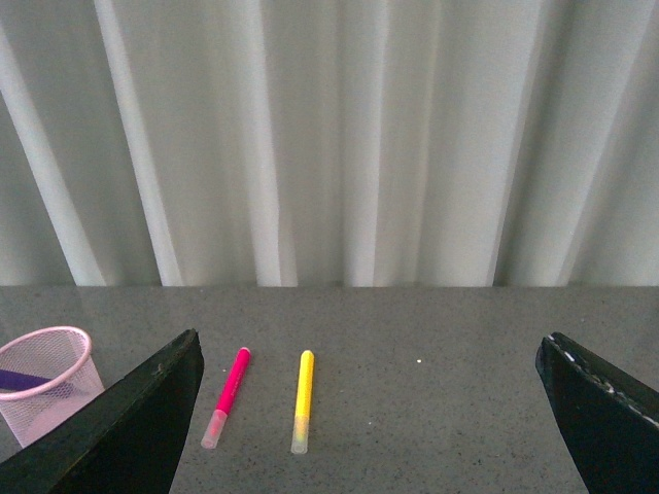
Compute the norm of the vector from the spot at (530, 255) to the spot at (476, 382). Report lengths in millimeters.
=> 276
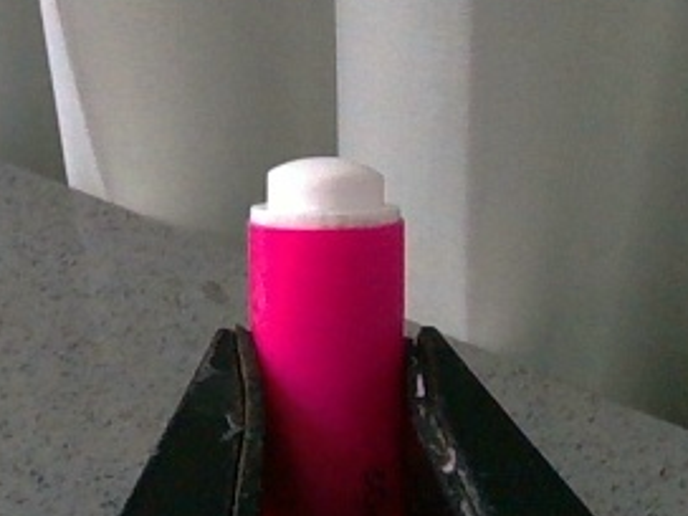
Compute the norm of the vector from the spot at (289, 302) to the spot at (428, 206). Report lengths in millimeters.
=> 260
